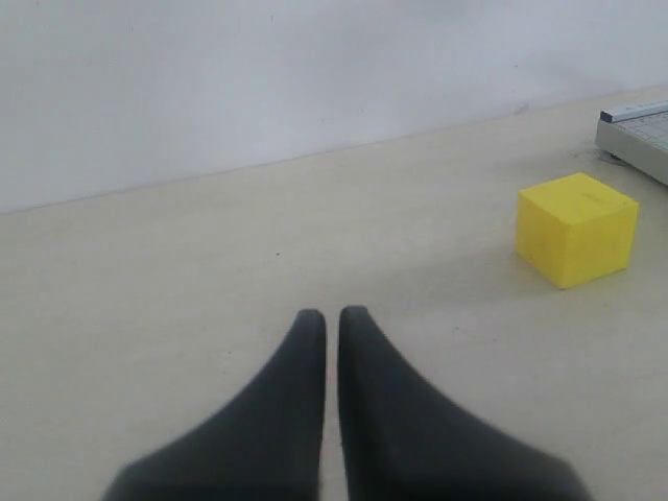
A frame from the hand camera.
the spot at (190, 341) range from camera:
39.8 cm
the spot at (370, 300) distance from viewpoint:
41.0 cm
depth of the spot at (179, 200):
60.9 cm
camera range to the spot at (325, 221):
52.2 cm
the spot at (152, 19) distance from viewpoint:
55.1 cm
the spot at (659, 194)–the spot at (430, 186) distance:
21.2 cm
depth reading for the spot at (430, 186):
55.9 cm
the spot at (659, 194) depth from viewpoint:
48.6 cm
